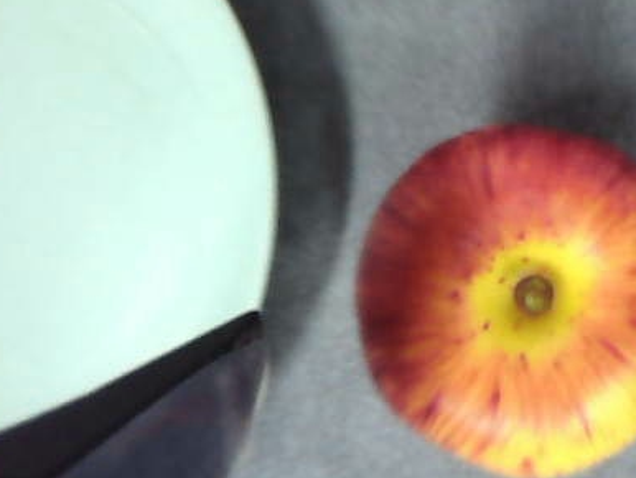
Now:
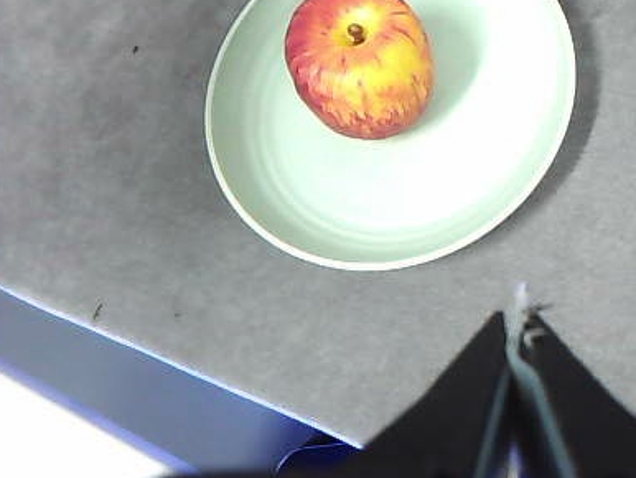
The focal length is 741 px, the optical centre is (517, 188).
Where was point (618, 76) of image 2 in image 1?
[380, 84]
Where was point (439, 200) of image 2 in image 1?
hidden
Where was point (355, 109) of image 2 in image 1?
out of view
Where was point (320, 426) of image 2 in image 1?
out of view
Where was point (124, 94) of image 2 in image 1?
out of view
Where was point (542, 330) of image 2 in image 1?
on the gripper
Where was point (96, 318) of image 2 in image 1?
out of view
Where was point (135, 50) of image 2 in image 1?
out of view
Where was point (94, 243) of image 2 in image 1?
out of view
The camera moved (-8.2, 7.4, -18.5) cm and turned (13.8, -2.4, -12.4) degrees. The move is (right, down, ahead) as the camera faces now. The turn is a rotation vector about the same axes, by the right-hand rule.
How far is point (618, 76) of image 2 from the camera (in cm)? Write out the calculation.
In image 1: (380, 84)
Lens distortion: small
Corrected for the turn = (380, 84) rotated by (-13.8, 2.4, 12.4) degrees = (419, 239)
Disparity in x = 419 - 618 = -199 px
Pixels from centre = 419 - 517 = -98 px
Depth = (focal length · move right - pixels from centre · move ahead) / disparity = (741 · (-8.2) - (-98) · (-18.5)) / (-199) = (-6076.2 - 1813) / (-199) = -7889.2 / (-199) = 39.6 cm
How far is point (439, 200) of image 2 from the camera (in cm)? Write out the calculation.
In image 1: hidden, so can't triangulate
Depth ≈ 38.3 cm
